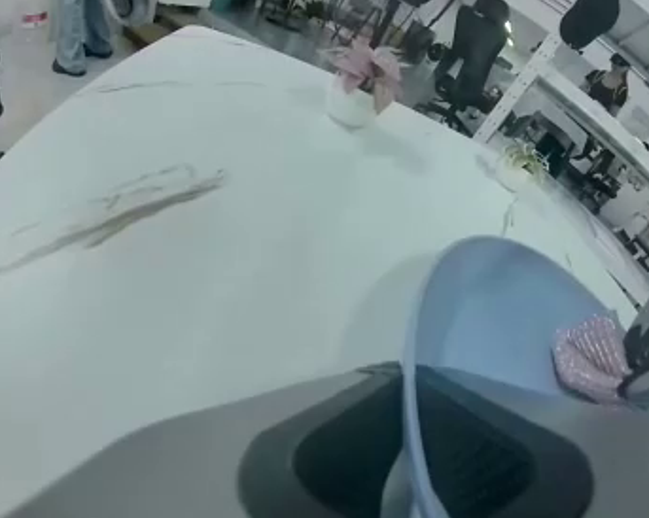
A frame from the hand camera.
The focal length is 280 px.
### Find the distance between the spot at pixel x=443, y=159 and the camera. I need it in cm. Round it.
34 centimeters or so.

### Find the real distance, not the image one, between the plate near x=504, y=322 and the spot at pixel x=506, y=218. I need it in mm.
They're about 185 millimeters apart.

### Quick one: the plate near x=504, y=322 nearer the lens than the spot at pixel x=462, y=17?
Yes.

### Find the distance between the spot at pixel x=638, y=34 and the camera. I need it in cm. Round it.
The depth is 46 centimeters.

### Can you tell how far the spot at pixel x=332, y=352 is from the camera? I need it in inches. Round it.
Roughly 5 inches.

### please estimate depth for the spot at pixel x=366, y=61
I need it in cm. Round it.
Close to 23 centimeters.

